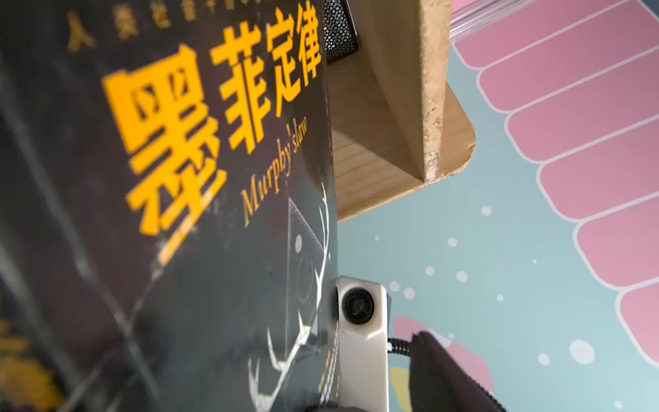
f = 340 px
pixel (233, 67) z distance from camera	3 inches
depth of pixel (566, 166)	25 inches
estimated 3D distance, pixel (233, 67) to pixel (573, 56)	31 inches
pixel (268, 381) z-depth	4 inches
measured distance pixel (530, 290) to pixel (246, 240)	25 inches
